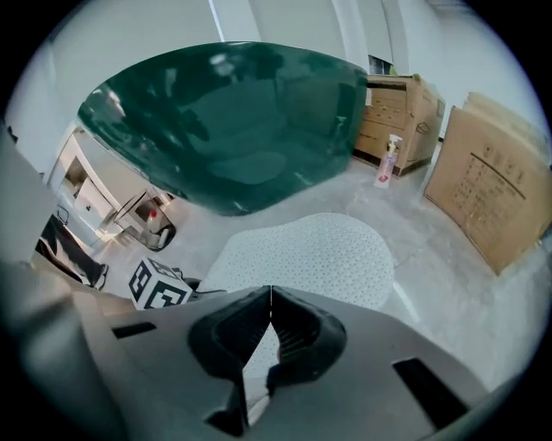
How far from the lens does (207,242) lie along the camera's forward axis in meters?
0.50

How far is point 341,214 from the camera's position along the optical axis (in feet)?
1.52

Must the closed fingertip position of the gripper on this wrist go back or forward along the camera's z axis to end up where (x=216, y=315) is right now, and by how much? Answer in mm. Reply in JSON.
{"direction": "back", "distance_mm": 48}

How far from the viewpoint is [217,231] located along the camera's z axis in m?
0.54

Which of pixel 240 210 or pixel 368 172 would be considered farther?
pixel 368 172

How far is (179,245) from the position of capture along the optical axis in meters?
0.52

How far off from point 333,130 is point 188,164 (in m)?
0.51

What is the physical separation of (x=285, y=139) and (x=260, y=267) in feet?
1.32

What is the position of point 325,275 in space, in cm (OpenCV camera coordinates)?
(13.7, 14.6, 32.6)

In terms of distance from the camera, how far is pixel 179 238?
1.823 ft

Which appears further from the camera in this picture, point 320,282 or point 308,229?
point 308,229

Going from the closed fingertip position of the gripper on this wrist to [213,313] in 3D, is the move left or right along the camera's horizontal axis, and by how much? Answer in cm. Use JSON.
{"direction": "left", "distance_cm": 2.7}

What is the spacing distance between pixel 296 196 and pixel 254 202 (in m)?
0.20

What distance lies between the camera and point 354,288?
11.18 inches

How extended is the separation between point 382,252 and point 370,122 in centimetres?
71.6

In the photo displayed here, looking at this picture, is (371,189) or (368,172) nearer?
(371,189)

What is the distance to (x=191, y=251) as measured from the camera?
488 millimetres

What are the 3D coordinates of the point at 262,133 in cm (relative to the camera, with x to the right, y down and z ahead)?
(-3.4, -24.6, 32.2)

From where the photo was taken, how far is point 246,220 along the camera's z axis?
54.7 centimetres

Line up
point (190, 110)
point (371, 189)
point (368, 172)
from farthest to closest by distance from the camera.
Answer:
point (368, 172), point (371, 189), point (190, 110)

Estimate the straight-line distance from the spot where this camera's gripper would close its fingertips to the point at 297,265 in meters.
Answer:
0.28

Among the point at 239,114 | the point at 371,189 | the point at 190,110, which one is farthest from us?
the point at 371,189

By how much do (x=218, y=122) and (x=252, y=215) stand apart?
1.225ft

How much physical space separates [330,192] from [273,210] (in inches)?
10.81

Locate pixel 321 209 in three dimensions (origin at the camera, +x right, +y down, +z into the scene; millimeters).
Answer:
(185, -46, 503)

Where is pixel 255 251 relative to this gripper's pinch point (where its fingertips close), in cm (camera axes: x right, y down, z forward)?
(-5.8, 4.7, 32.2)

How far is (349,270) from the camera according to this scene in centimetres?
31.6
